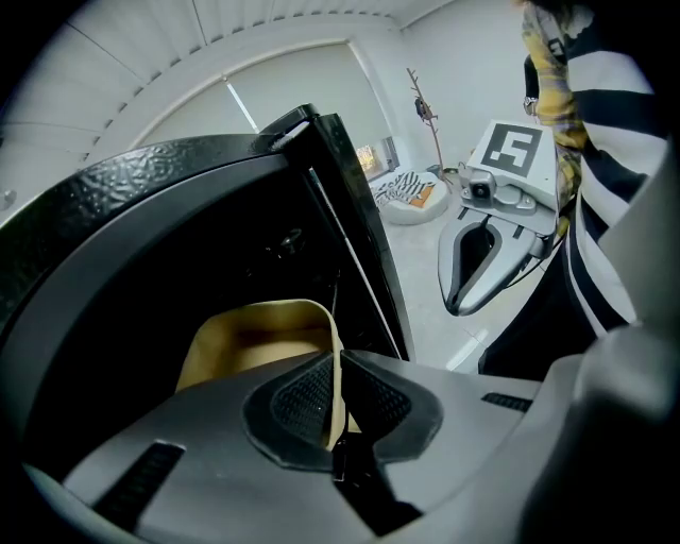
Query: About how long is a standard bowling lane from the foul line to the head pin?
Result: A standard bowling lane is about 18 metres (60 feet) from the foul line to the head pin.
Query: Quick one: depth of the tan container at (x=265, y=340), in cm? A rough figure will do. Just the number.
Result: 14
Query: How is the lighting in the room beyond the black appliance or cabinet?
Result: Bright and even
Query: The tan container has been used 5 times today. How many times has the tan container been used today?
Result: 5 times
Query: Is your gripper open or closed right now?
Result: Closed on a rim
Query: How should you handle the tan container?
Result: Hold it firmly by its rim and keep it level so nothing inside can spill.
